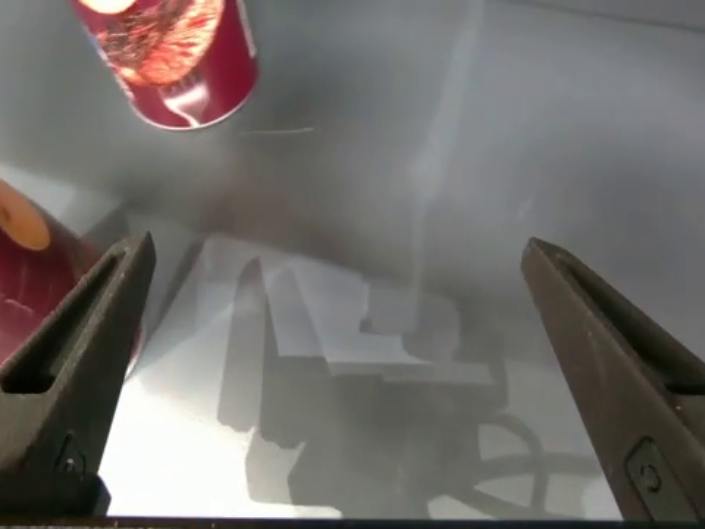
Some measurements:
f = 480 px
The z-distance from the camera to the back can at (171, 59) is one hundred ninety-eight millimetres.
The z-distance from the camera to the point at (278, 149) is two hundred thirty-seven millimetres.
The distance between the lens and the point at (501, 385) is one hundred eighty-nine millimetres.
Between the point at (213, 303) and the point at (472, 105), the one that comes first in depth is the point at (213, 303).
